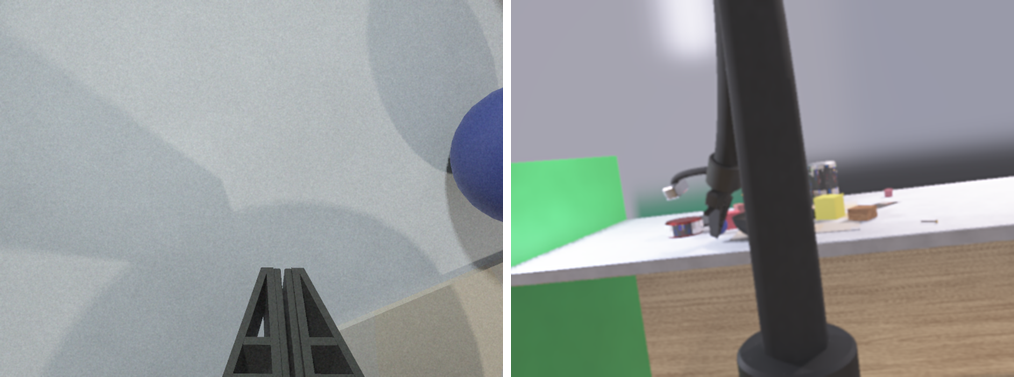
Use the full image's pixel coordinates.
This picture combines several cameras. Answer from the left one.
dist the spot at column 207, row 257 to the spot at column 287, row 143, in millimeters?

38 millimeters

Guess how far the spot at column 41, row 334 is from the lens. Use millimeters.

98 millimeters

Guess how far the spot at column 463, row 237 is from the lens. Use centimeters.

13.5 centimeters

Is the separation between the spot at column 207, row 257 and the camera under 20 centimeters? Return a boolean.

true

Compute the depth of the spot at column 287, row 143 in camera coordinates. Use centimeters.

11.0 centimeters

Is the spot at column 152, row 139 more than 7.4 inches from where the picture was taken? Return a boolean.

false

